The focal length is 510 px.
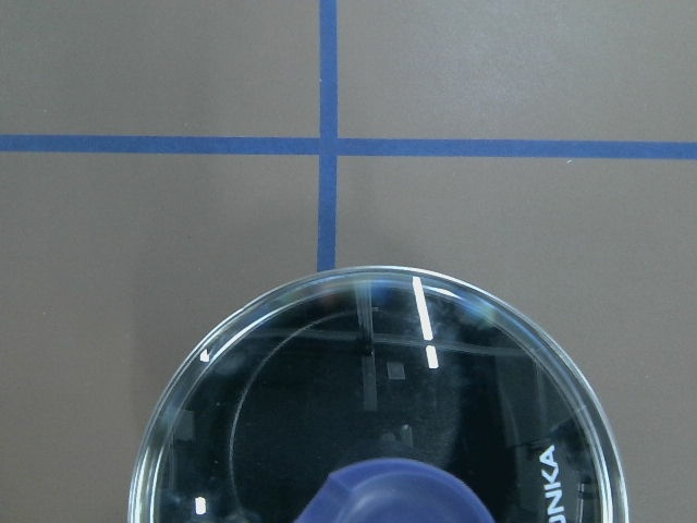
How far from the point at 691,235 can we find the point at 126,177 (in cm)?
31.9

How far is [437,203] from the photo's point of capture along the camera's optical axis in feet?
0.931

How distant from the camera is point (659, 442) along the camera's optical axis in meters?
0.271

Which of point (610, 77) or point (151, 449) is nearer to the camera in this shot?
point (151, 449)

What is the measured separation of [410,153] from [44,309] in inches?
8.72

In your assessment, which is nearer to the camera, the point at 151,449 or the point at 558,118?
the point at 151,449

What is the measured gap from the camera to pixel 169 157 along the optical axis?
0.287 metres

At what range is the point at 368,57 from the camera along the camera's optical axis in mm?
293

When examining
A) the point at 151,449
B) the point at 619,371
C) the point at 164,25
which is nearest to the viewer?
the point at 151,449

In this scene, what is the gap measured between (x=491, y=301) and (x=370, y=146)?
0.114 metres

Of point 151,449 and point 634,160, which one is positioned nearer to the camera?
point 151,449

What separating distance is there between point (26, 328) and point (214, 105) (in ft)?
0.531

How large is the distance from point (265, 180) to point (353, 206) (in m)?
0.052

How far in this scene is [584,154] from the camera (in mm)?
286

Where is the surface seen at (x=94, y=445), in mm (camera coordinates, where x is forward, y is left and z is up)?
(271, 137, -98)

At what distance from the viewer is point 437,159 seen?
11.28 inches

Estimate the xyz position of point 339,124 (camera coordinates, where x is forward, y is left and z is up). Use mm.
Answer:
(289, 5, 79)

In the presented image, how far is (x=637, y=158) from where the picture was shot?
0.938 ft

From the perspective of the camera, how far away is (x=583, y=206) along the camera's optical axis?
28.3cm

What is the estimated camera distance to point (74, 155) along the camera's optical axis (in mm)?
288

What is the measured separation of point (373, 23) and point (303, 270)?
15.0 cm

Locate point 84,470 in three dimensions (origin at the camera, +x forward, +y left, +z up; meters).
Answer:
(0.270, 0.142, -0.111)

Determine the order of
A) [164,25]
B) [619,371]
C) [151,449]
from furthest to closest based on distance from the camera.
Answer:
[164,25] → [619,371] → [151,449]
